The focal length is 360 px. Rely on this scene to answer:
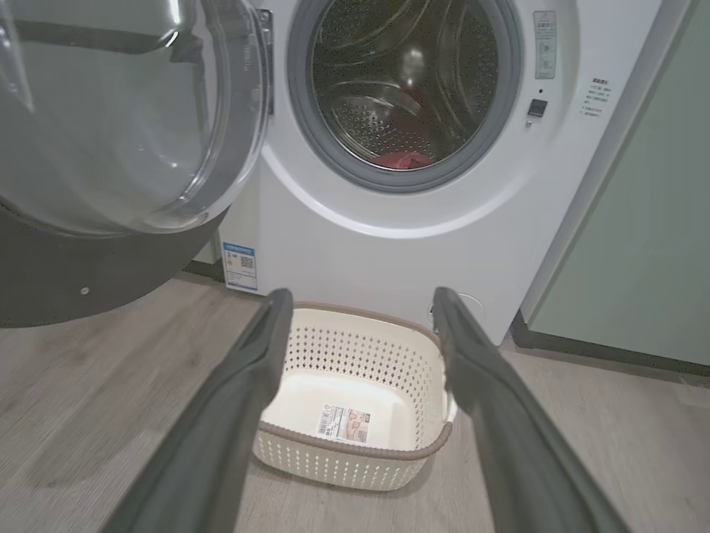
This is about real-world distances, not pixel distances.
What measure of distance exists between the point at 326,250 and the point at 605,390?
2.081ft

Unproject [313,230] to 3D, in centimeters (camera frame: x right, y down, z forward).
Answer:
(-7.7, -6.7, 67.9)

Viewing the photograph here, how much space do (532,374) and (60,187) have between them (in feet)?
2.620

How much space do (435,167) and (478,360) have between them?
54.5 centimetres

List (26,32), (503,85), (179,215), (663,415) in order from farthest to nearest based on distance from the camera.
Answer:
(663,415)
(503,85)
(179,215)
(26,32)

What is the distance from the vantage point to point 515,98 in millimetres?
496

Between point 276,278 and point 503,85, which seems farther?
point 276,278

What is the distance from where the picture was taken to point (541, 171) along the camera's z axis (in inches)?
20.70

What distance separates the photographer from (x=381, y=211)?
0.646 metres

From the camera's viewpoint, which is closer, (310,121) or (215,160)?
(215,160)

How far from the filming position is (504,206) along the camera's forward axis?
0.570 metres

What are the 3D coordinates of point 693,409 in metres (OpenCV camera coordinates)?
(0.698, 0.296, 0.700)

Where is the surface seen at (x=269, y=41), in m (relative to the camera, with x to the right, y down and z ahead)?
(-0.123, -0.323, 0.513)

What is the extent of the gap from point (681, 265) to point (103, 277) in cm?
83.2

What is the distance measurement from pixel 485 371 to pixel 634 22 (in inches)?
21.58

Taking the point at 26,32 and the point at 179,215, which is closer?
the point at 26,32

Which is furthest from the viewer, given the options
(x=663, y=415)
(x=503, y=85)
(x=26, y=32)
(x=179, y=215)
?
(x=663, y=415)

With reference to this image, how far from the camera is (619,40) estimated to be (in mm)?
412

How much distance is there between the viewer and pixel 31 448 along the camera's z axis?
54.5 cm

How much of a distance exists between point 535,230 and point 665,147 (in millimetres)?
208

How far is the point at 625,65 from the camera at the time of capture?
16.75 inches

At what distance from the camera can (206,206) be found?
15.60 inches

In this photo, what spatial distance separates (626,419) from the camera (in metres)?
0.664
